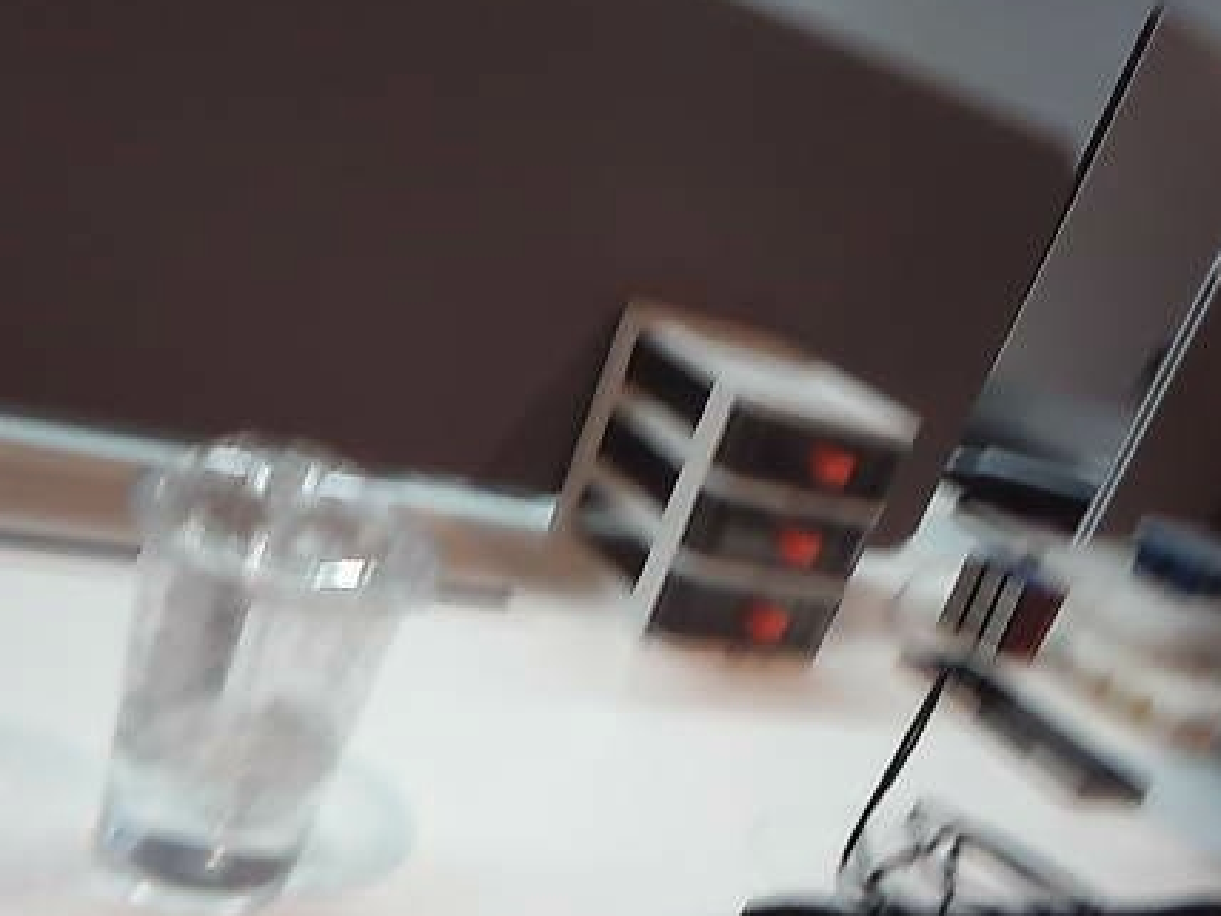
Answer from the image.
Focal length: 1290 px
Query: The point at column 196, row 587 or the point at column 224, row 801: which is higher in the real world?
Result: point at column 196, row 587
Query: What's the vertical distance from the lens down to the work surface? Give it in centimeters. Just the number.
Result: 27.2
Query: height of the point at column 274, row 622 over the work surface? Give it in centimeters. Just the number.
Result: 10.9
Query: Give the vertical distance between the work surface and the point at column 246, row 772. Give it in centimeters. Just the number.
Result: 5.7
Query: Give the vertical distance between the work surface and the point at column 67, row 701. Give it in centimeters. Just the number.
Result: 0.0
